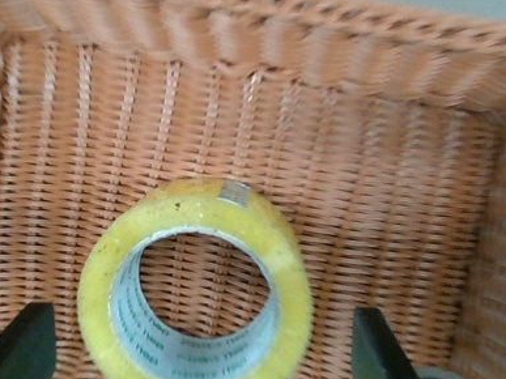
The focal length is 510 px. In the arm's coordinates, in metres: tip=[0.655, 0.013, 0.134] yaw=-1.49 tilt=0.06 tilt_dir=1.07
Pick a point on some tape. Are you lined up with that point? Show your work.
Tape: pixel (187, 378)
Going straight down, the gripper lands at: (230, 239)
Offset right in the picture ≈ -0.020 m
Offset up in the picture ≈ -0.060 m
Picture right, in the arm's axes = (cos(yaw), sin(yaw)) = (cos(-1.49), sin(-1.49)) = (0.081, -0.997)
Picture up, in the arm's axes = (-sin(yaw), cos(yaw)) = (0.997, 0.081)
Move = offset right × picture right + offset up × picture up = -0.020 × (0.081, -0.997) + (-0.060) × (0.997, 0.081) = (-0.061, 0.015) m
Goal = tip + move = (0.655, 0.013) + (-0.061, 0.015) = (0.594, 0.028) m
Length of the move = √((-0.061)² + 0.015²) = 0.063 m
Lined up (within 0.02 m)? 0.063 ≥ 0.02, so no
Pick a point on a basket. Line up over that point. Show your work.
Basket: pixel (446, 160)
Going straight down, the gripper lands at: (230, 239)
Offset right in the picture ≈ 0.121 m
Offset up in the picture ≈ 0.044 m
Picture right, in the arm's axes = (cos(yaw), sin(yaw)) = (cos(-1.49), sin(-1.49)) = (0.081, -0.997)
Picture up, in the arm's axes = (-sin(yaw), cos(yaw)) = (0.997, 0.081)
Move = offset right × picture right + offset up × picture up = 0.121 × (0.081, -0.997) + 0.044 × (0.997, 0.081) = (0.054, -0.117) m
Goal = tip + move = (0.655, 0.013) + (0.054, -0.117) = (0.709, -0.104) m
Length of the move = √(0.054² + (-0.117)²) = 0.129 m
Already lined up (within 0.02 m)? 0.129 ≥ 0.02, so no
